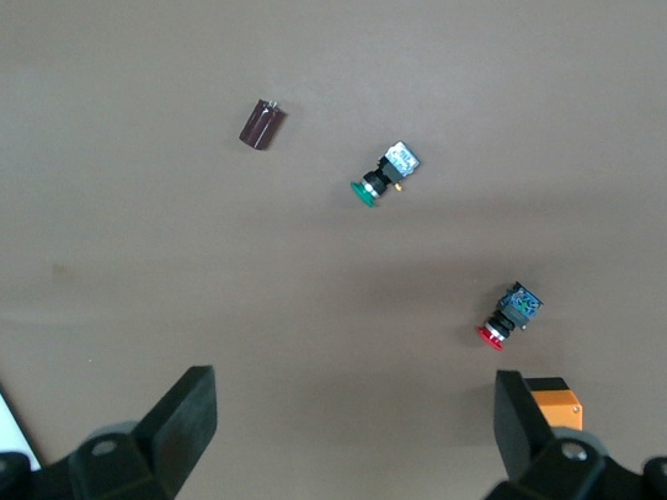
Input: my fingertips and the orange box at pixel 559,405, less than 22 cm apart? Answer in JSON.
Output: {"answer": false}
